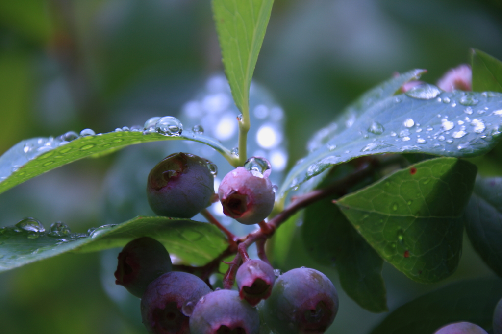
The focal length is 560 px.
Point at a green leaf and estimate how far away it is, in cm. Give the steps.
Position in the image: (416, 216)
Endpoints: (372, 246), (475, 175)
Size in pixels = √((475 - 372)² + (246 - 175)²) = 125 px
Physical size ≈ 2.2 cm
Distance from the camera = focal length · physical size / size in pixels = 560 · 2.2 / 125 = 9.9 cm
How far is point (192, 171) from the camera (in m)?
0.102
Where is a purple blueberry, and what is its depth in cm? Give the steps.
Position in the image: (180, 186)
Endpoints: (150, 205), (208, 167)
Size in pixels = √((208 - 150)² + (205 - 167)²) = 69 px
Physical size ≈ 1.3 cm
Distance from the camera = focal length · physical size / size in pixels = 560 · 1.3 / 69 = 10.6 cm
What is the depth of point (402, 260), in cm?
9.8
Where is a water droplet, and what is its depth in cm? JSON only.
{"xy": [423, 91], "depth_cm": 11.3}
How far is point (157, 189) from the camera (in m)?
0.100
